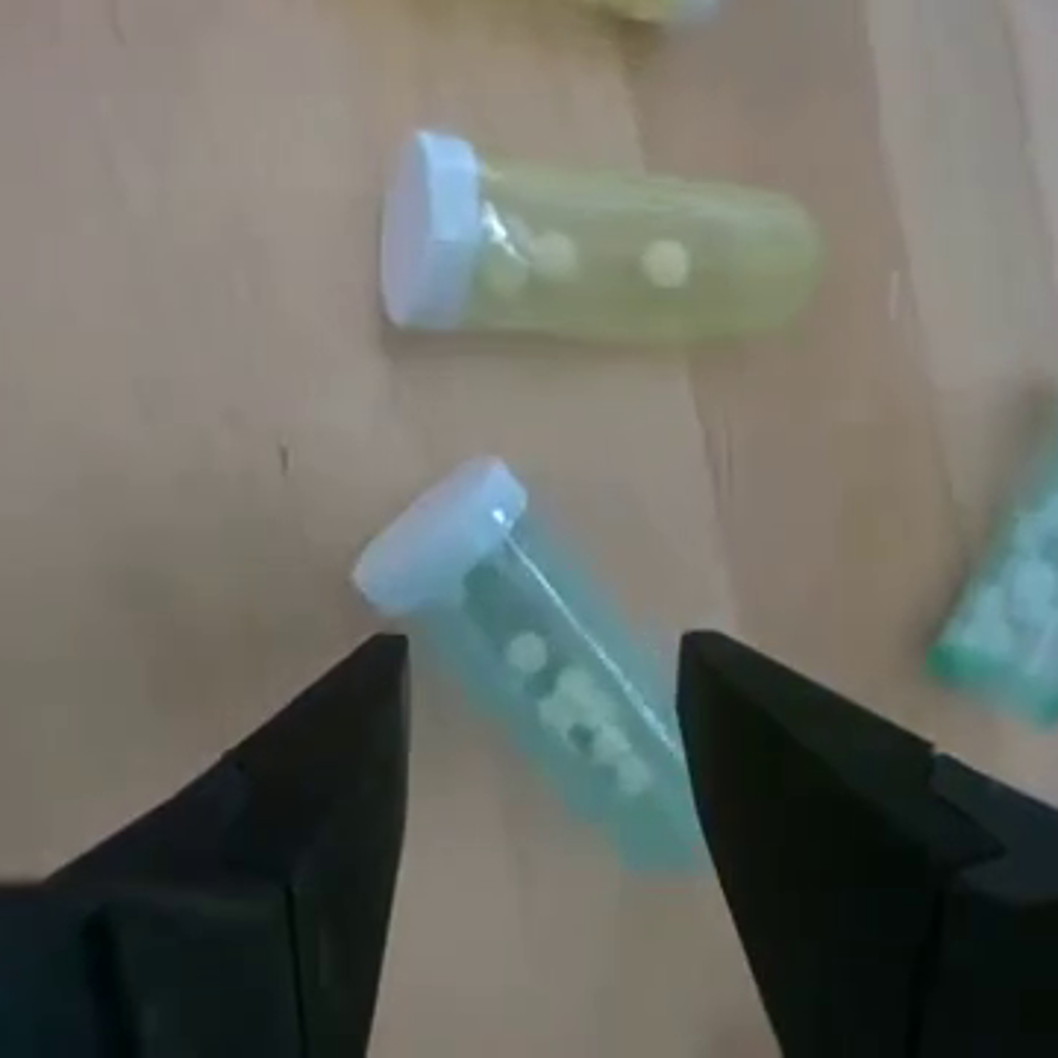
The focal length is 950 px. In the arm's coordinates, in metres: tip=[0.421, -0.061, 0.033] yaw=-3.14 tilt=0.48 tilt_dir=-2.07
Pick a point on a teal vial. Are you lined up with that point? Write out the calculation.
Teal vial: pixel (542, 674)
Where the gripper would land: (499, 675)
Offset right in the image ~ 0.006 m
Offset up in the image ~ 0.000 m
Image right, in the arm's axes = (cos(yaw), sin(yaw)) = (cos(-3.14), sin(-3.14)) = (-1.000, -0.002)
Image up, in the arm's axes = (-sin(yaw), cos(yaw)) = (0.002, -1.000)
Move = offset right * image right + offset up * image up = 0.006 * (-1.000, -0.002) + 0.000 * (0.002, -1.000) = (-0.006, 0.000) m
New position = tip + move = (0.421, -0.061) + (-0.006, 0.000) = (0.415, -0.061) m
Distance to move = sqrt((-0.006)**2 + 0.000**2) = 0.006 m
Lined up (within 0.02 m)? 0.006 < 0.02, so yes
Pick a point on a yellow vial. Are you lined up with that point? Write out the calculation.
Yellow vial: pixel (601, 248)
Where the gripper would land: (499, 675)
Offset right in the image ~ 0.015 m
Offset up in the image ~ 0.059 m
Image right, in the arm's axes = (cos(yaw), sin(yaw)) = (cos(-3.14), sin(-3.14)) = (-1.000, -0.002)
Image up, in the arm's axes = (-sin(yaw), cos(yaw)) = (0.002, -1.000)
Move = offset right * image right + offset up * image up = 0.015 * (-1.000, -0.002) + 0.059 * (0.002, -1.000) = (-0.015, -0.059) m
New position = tip + move = (0.421, -0.061) + (-0.015, -0.059) = (0.406, -0.120) m
Distance to move = sqrt((-0.015)**2 + (-0.059)**2) = 0.061 m
Lined up (within 0.02 m)? 0.061 >= 0.02, so no
